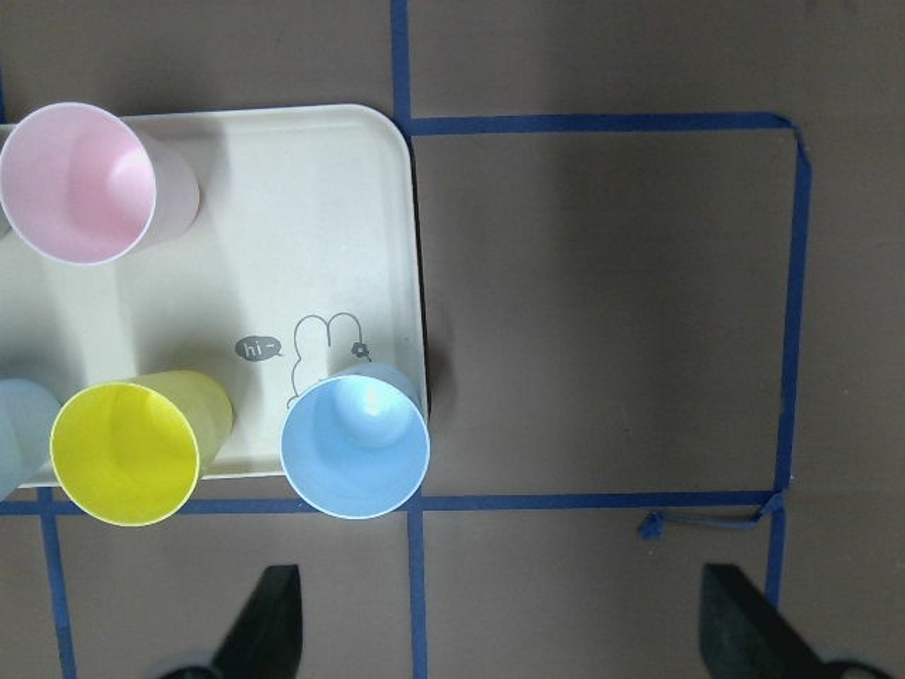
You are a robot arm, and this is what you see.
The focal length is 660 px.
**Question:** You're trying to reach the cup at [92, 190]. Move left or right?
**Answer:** left

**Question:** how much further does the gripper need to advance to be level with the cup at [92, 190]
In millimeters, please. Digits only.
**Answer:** 216

